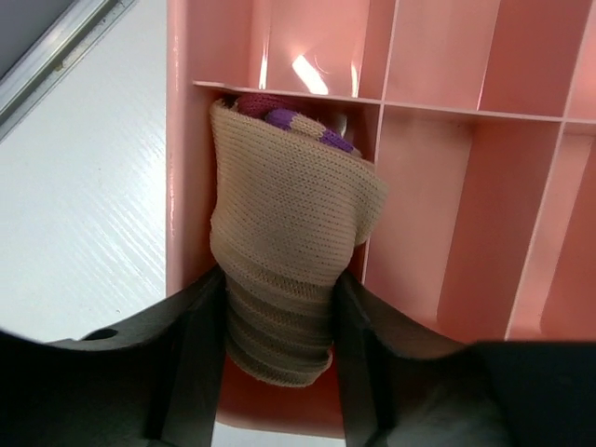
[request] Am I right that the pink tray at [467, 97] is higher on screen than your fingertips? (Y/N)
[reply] Y
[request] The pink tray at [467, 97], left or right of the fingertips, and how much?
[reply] 8.7 centimetres right
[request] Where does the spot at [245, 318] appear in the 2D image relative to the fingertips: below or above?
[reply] below
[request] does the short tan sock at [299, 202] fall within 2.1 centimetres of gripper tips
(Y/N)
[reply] N
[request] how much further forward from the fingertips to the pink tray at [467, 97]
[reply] 7.8 centimetres
